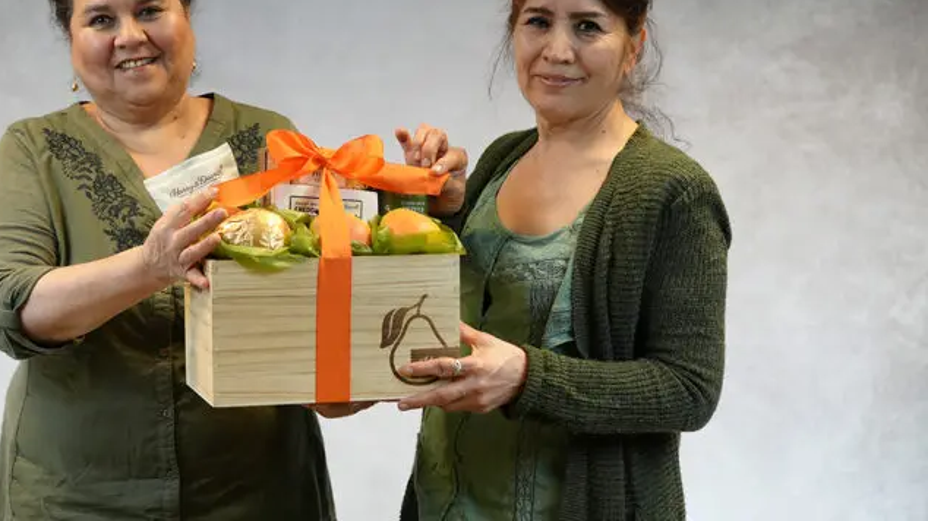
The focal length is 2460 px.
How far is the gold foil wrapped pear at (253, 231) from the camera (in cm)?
253.0
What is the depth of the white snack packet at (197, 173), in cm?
290.2
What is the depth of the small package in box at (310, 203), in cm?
265.7
